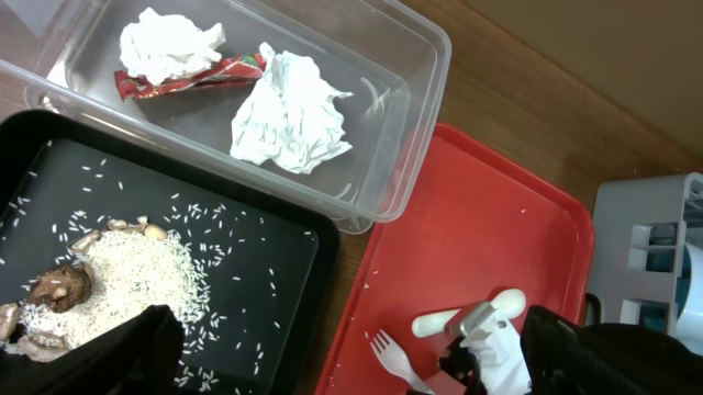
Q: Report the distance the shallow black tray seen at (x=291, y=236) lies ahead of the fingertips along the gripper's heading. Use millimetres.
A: ~225 millimetres
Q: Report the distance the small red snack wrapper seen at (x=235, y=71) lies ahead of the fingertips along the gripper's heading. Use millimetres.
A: ~271 millimetres
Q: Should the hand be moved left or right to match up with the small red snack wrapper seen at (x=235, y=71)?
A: left
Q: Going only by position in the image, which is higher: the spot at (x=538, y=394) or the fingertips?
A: the fingertips
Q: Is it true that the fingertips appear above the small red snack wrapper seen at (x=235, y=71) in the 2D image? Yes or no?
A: no
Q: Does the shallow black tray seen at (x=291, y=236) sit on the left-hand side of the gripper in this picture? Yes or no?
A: yes
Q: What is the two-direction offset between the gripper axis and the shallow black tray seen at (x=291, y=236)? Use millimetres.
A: left: 59 millimetres / down: 114 millimetres
